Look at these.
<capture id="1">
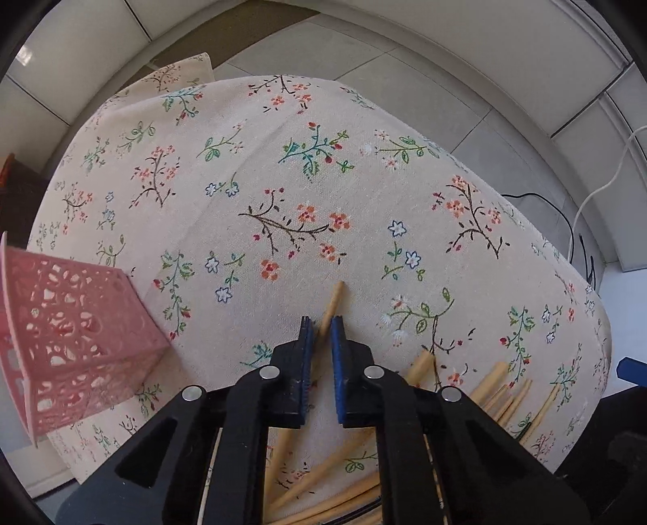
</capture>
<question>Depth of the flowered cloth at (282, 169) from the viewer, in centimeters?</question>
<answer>13.7 centimetres</answer>
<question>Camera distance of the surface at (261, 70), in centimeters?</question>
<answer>45.7 centimetres</answer>
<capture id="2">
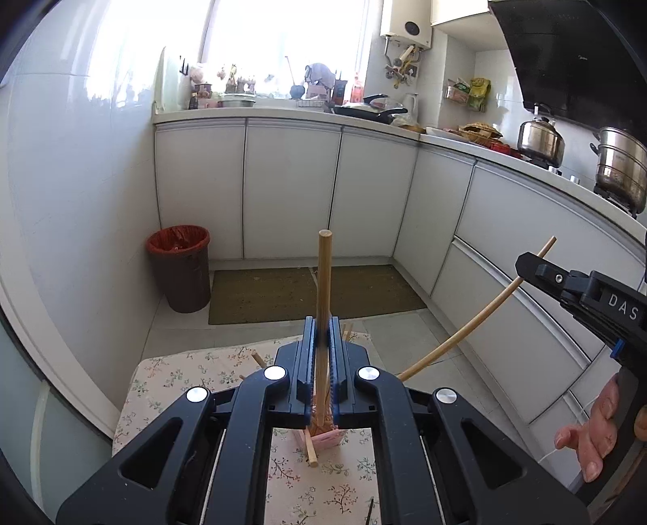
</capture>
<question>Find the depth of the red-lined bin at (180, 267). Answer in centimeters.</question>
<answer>79.3 centimetres</answer>
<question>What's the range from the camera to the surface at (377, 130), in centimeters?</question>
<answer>97.2 centimetres</answer>
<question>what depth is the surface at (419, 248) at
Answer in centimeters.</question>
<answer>114.7 centimetres</answer>
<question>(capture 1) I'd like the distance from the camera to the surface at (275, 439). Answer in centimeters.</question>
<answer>11.7 centimetres</answer>
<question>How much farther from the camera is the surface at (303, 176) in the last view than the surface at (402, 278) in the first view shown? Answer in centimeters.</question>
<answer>89.6 centimetres</answer>
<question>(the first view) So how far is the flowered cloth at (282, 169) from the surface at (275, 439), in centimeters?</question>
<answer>15.9 centimetres</answer>
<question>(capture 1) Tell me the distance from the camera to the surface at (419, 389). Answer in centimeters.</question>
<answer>7.6 centimetres</answer>
